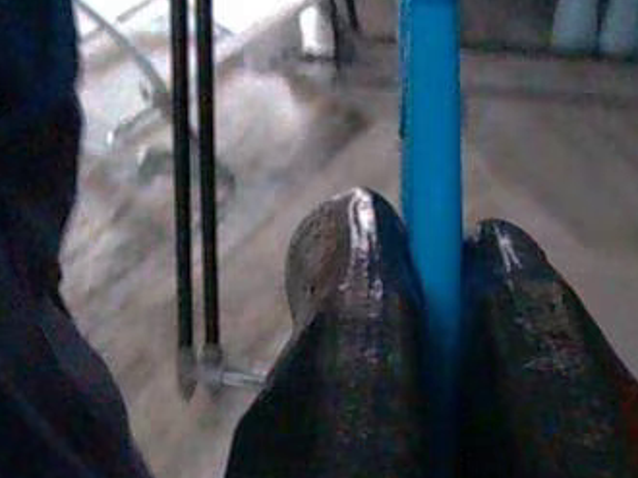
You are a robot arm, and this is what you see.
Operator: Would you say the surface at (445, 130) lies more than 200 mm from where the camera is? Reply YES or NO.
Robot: NO
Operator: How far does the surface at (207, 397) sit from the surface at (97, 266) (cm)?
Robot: 26.8 cm
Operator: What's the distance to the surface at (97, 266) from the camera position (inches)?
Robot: 40.8 in
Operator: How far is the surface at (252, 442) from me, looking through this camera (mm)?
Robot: 63 mm
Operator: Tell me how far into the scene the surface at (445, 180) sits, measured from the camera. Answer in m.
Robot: 0.081 m
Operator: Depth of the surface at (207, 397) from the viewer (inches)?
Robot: 34.5 in
